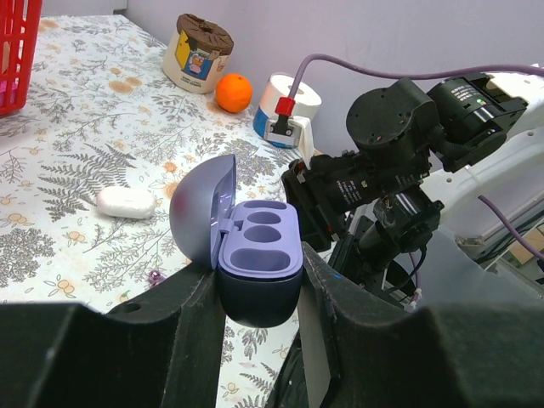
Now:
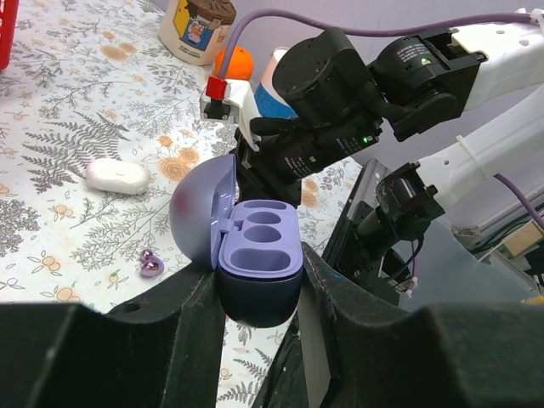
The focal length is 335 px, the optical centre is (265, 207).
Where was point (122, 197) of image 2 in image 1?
[131, 222]
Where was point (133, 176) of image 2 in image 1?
[141, 201]
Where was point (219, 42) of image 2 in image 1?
[219, 71]
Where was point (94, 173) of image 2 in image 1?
[104, 200]
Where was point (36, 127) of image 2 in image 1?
[51, 159]
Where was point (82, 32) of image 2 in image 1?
[91, 70]
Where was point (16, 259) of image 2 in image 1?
[34, 284]
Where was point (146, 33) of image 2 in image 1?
[150, 66]
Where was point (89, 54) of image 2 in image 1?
[98, 90]
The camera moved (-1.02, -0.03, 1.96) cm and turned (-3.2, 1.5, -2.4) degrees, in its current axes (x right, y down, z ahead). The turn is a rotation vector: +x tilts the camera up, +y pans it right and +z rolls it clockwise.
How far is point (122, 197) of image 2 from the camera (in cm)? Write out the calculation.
Match in image 1: (131, 222)
Lens distortion: small
With the camera's turn undone = (131, 222) rotated by (3.2, -1.5, 2.4) degrees = (121, 197)
Shift in x = 121 - 122 = -1 px, too small to triangulate
Depth by eye ≈ 38.5 cm
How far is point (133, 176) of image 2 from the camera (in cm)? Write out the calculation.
Match in image 1: (141, 201)
Lens distortion: small
With the camera's turn undone = (141, 201) rotated by (3.2, -1.5, 2.4) degrees = (131, 177)
Shift in x = 131 - 133 = -2 px, too small to triangulate
Depth by eye ≈ 38.2 cm
